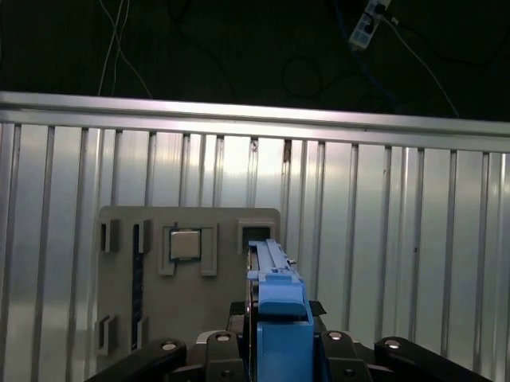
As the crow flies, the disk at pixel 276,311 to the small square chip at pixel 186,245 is 247 mm.
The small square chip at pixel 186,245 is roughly 32 mm across.
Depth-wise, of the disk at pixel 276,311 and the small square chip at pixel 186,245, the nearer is the disk.
